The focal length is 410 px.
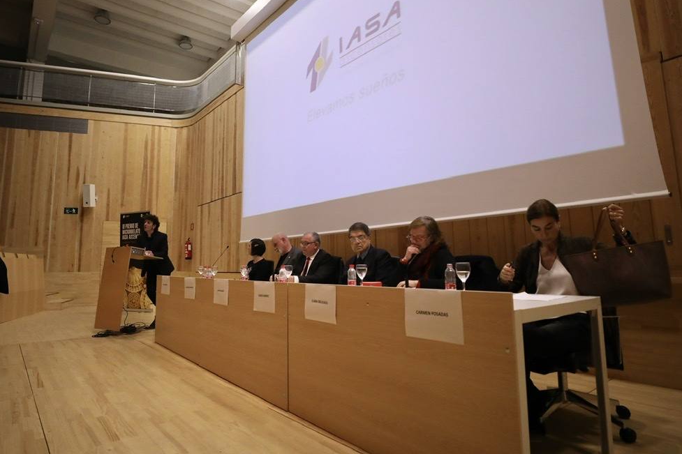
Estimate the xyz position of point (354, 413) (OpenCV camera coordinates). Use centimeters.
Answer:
(4, 65, 147)

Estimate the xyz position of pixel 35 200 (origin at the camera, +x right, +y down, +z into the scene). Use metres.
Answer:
(-4.91, -0.43, 6.33)

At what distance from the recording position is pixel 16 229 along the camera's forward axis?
20.3 feet

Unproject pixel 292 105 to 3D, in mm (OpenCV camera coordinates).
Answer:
(-508, -1256, 4140)

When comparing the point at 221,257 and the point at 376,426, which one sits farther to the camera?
the point at 221,257

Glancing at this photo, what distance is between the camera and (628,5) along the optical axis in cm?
198

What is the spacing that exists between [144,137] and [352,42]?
4.98 meters

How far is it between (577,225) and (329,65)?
7.89 feet

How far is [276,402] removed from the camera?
188 cm

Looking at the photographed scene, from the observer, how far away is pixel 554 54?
220cm

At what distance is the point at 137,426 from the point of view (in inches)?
64.3

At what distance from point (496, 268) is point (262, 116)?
3.22 m

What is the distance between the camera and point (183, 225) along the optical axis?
684cm

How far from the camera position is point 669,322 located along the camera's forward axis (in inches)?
84.7

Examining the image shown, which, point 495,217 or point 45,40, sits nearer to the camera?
point 495,217

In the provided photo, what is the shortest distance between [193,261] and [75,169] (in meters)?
2.54

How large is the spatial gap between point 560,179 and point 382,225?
1245mm

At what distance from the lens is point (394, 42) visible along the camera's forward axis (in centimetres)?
302

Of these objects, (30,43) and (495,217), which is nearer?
(495,217)

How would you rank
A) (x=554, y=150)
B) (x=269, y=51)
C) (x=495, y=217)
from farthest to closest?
(x=269, y=51) > (x=495, y=217) > (x=554, y=150)

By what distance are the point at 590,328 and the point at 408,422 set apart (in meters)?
0.83

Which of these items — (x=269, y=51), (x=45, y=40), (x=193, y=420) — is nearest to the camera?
(x=193, y=420)

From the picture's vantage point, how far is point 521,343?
108 cm
